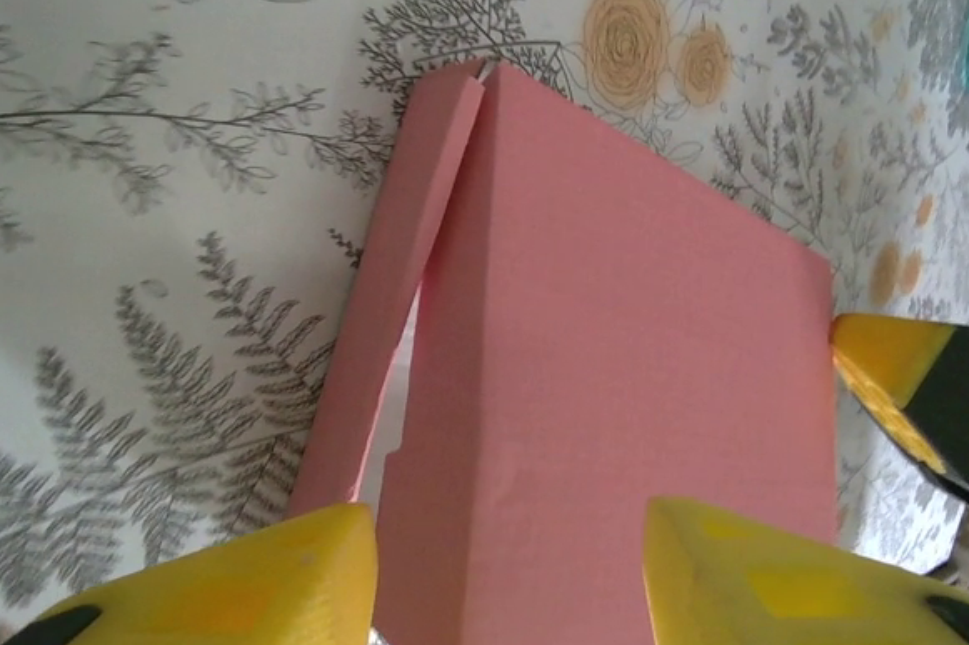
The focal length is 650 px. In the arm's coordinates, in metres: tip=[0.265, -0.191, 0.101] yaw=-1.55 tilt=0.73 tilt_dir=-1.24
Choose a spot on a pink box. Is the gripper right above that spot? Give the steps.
Pink box: pixel (621, 334)
Where the gripper would land: (281, 375)
Error right in the picture ≈ 0.070 m
Error up in the picture ≈ 0.006 m
Picture right, in the arm's axes = (cos(yaw), sin(yaw)) = (cos(-1.55), sin(-1.55)) = (0.021, -1.000)
Picture up, in the arm's axes = (-sin(yaw), cos(yaw)) = (1.000, 0.021)
Move = error right × picture right + error up × picture up = 0.070 × (0.021, -1.000) + 0.006 × (1.000, 0.021) = (0.007, -0.070) m
Target = tip + move = (0.265, -0.191) + (0.007, -0.070) = (0.272, -0.261) m
Length of the move = √(0.007² + (-0.070)²) = 0.070 m
Lined up (within 0.02 m)? 0.070 ≥ 0.02, so no
